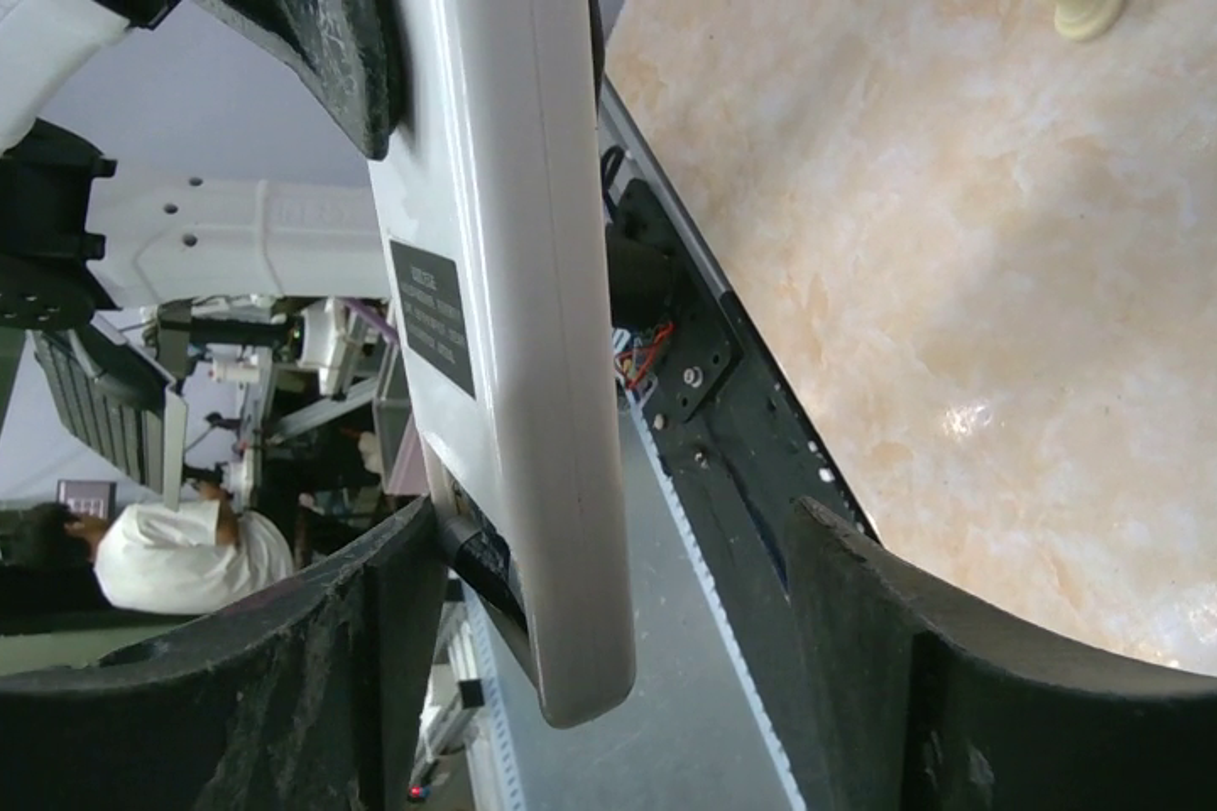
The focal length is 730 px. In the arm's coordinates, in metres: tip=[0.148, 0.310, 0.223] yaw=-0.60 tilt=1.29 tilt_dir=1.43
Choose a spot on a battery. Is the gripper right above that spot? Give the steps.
Battery: at (472, 565)
Going straight down, the gripper lands at: (1117, 522)
Error right in the picture: about 0.007 m (measured in the arm's xy plane; from this camera angle, the point appears left of the landing spot)
Error up in the picture: about -0.011 m
Picture right, in the arm's axes = (cos(yaw), sin(yaw)) = (cos(-0.60), sin(-0.60)) = (0.825, -0.565)
Picture up, in the arm's axes = (-sin(yaw), cos(yaw)) = (0.565, 0.825)
Move = error right * picture right + error up * picture up = 0.007 * (0.825, -0.565) + (-0.011) * (0.565, 0.825) = (0.000, -0.013) m
New position = tip + move = (0.148, 0.310) + (0.000, -0.013) = (0.148, 0.297) m
Length of the move = sqrt(0.000^2 + (-0.013)^2) = 0.013 m
Lined up (within 0.02 m)? 0.013 < 0.02, so yes
